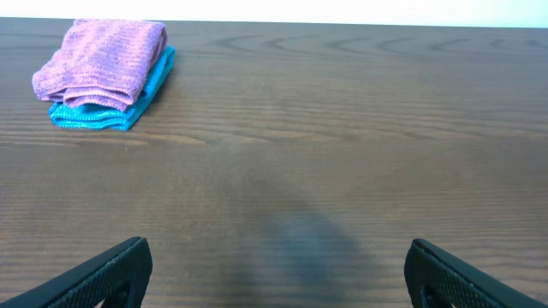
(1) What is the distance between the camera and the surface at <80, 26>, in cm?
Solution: 37.0
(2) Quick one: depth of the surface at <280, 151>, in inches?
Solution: 12.3
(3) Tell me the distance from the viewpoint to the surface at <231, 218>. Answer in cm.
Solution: 25.2
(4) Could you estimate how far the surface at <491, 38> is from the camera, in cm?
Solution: 56.1
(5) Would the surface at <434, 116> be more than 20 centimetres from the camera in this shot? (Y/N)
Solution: Y
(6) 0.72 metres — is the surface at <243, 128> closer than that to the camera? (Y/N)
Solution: Y
